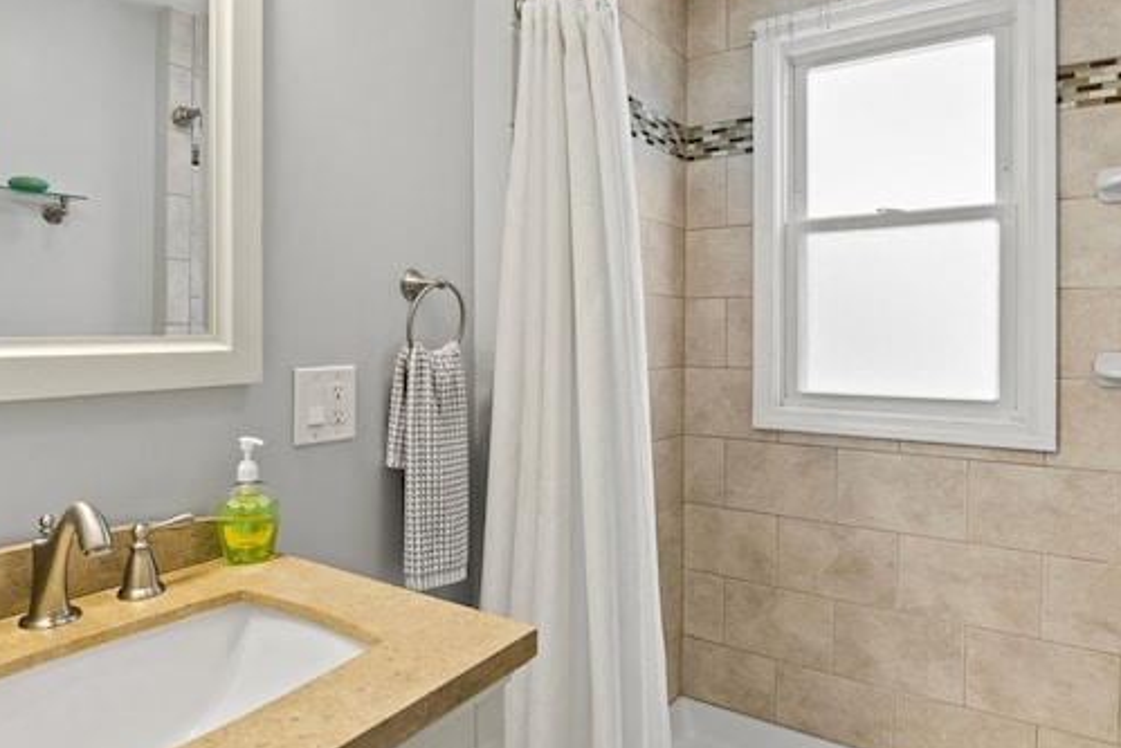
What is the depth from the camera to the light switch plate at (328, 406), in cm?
135.4
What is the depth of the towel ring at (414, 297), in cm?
151.2
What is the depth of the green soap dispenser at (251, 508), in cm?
114.0
